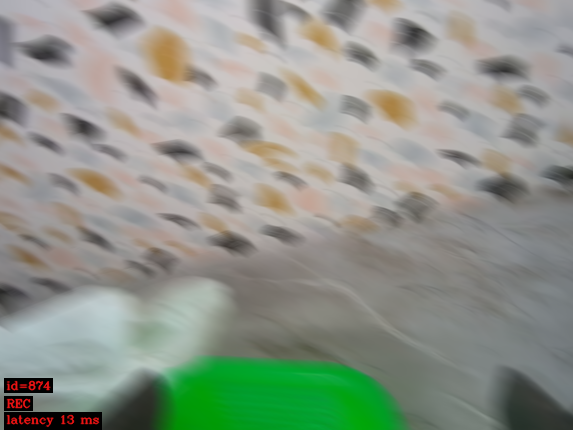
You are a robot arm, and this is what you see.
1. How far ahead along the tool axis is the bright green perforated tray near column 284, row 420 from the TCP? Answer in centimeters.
approx. 15.4 centimeters
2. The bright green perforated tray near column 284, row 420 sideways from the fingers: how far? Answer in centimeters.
4.6 centimeters to the left
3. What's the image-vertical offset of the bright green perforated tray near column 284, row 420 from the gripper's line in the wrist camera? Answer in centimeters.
26.6 centimeters down
